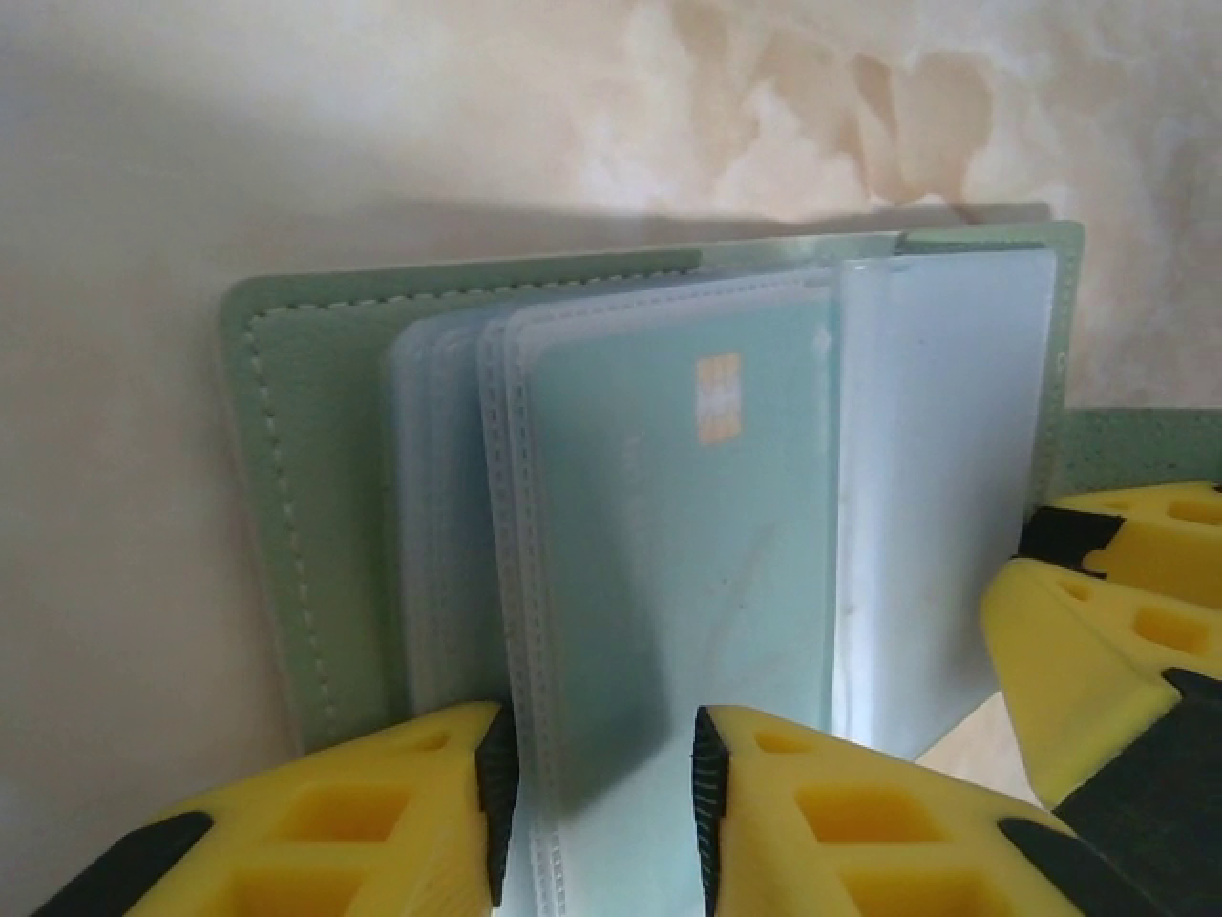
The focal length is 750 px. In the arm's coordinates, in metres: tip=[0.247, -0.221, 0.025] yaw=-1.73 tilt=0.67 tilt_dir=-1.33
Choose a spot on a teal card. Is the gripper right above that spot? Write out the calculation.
Teal card: pixel (669, 535)
Spot straight below the gripper: (602, 737)
Offset right in the image ≈ 0.010 m
Offset up in the image ≈ 0.025 m
Image right, in the arm's axes = (cos(yaw), sin(yaw)) = (cos(-1.73), sin(-1.73)) = (-0.159, -0.987)
Image up, in the arm's axes = (-sin(yaw), cos(yaw)) = (0.987, -0.159)
Move = offset right · image right + offset up · image up = 0.010 · (-0.159, -0.987) + 0.025 · (0.987, -0.159) = (0.023, -0.014) m
New position = tip + move = (0.247, -0.221) + (0.023, -0.014) = (0.270, -0.235) m
Distance to move = √(0.023² + (-0.014)²) = 0.027 m
Lined up (within 0.02 m)? 0.027 ≥ 0.02, so no
